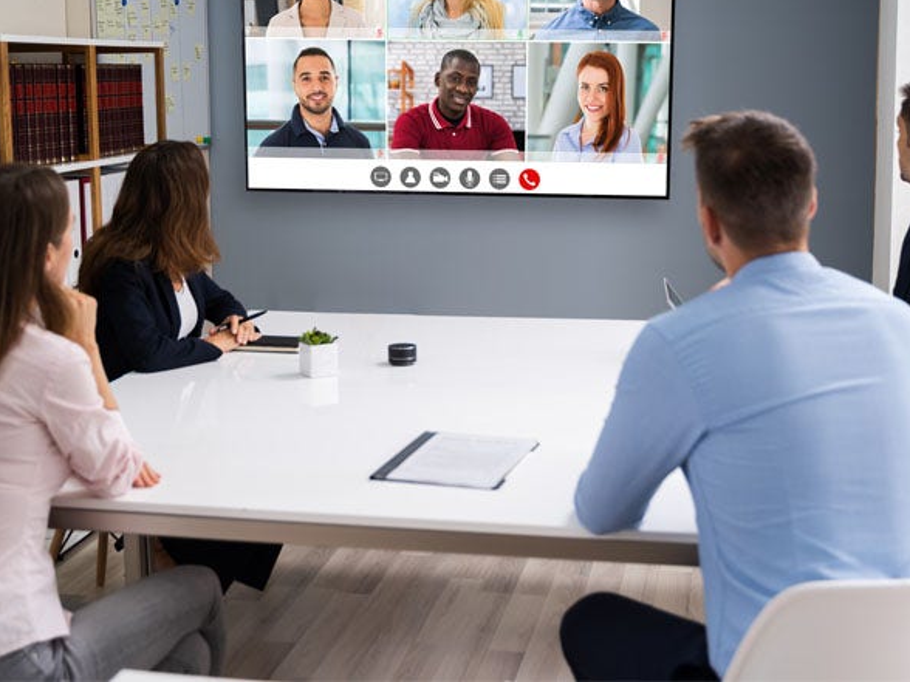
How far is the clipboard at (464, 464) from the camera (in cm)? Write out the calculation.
Opposite edges: (370, 479), (538, 441)
Actual size ~ 33.4 cm
Size in pixels = sqrt((538 - 370)**2 + (479 - 441)**2) = 172 px
Focal length ~ 1280 px
Distance = focal length * actual size / size in pixels = 1280 * 33.4 / 172 = 248.6 cm
